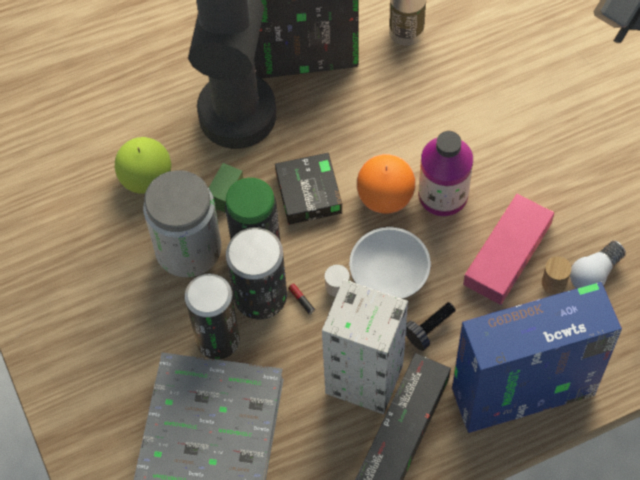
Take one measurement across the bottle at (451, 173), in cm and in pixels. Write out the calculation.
Actual span ≈ 6.0 cm
Edge pixels: (420, 170), (470, 176)
Span in the image = √((470 - 420)² + (176 - 170)²) = 50 px
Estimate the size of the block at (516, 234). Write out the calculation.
Actual span ≈ 13.7 cm
Edge pixels: (480, 293), (536, 203)
Span in the image = √((536 - 480)² + (293 - 203)²) = 106 px
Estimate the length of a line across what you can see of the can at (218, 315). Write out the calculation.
Actual span ≈ 5.0 cm
Edge pixels: (191, 321), (234, 312)
Span in the image = √((234 - 191)² + (321 - 312)²) = 44 px
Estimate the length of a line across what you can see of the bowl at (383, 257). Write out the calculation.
Actual span ≈ 9.7 cm
Edge pixels: (354, 247), (428, 273)
Span in the image = √((428 - 354)² + (273 - 247)²) = 78 px
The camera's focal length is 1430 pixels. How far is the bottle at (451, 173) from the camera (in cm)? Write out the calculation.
Distance from the camera = focal length · actual span / span in the image = 1430 · 6.0 / 50 = 171.6 cm
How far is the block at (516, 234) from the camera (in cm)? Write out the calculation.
Distance from the camera = focal length · actual span / span in the image = 1430 · 13.7 / 106 = 184.8 cm
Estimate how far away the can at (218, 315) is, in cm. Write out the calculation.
Distance from the camera = focal length · actual span / span in the image = 1430 · 5.0 / 44 = 162.5 cm
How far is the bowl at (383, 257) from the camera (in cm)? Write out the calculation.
Distance from the camera = focal length · actual span / span in the image = 1430 · 9.7 / 78 = 177.8 cm
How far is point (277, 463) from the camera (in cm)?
165.2
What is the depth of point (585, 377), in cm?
161.2
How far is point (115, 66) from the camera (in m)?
1.912
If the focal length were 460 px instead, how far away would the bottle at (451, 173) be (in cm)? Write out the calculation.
Distance from the camera = focal length · actual span / span in the image = 460 · 6.0 / 50 = 55.2 cm
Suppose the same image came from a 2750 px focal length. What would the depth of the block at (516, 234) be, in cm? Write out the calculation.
Distance from the camera = focal length · actual span / span in the image = 2750 · 13.7 / 106 = 355.4 cm
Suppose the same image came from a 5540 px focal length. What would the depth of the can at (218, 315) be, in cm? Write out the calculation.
Distance from the camera = focal length · actual span / span in the image = 5540 · 5.0 / 44 = 629.5 cm
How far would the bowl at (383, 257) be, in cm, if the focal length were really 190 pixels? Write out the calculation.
Distance from the camera = focal length · actual span / span in the image = 190 · 9.7 / 78 = 23.6 cm
